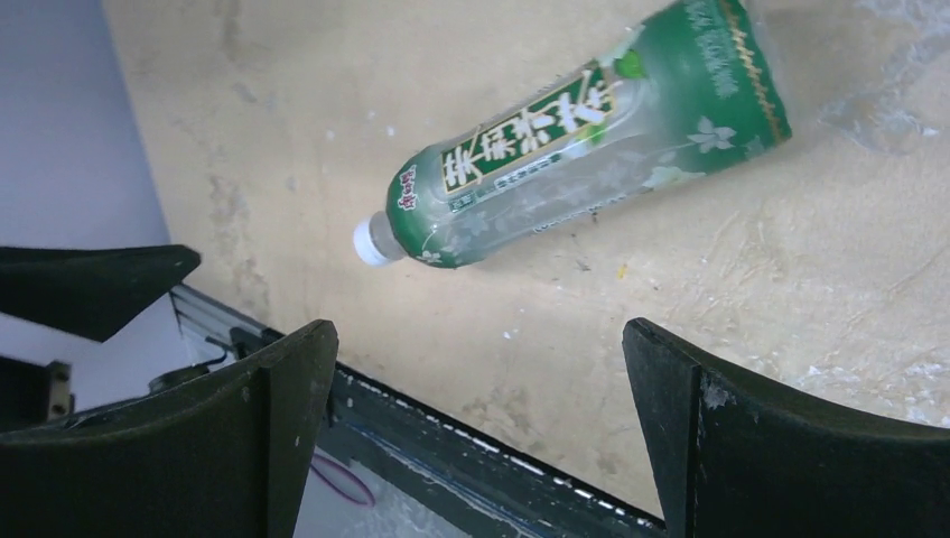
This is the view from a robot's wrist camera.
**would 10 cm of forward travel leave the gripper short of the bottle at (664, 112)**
No.

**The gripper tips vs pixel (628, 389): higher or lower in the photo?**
Higher.

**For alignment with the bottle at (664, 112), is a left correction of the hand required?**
No.

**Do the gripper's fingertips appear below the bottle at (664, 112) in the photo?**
Yes.

